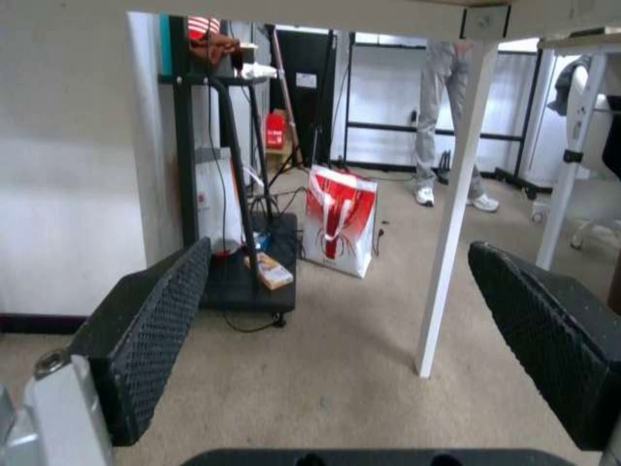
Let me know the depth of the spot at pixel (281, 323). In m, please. Approximately 1.044 metres
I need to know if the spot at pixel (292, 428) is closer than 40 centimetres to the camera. Nope
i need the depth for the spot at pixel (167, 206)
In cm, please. Approximately 100.4 centimetres
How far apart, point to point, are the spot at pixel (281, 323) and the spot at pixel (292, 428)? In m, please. Approximately 0.327 metres
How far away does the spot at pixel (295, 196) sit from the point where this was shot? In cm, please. Approximately 209.8 centimetres
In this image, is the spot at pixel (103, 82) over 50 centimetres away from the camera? Yep
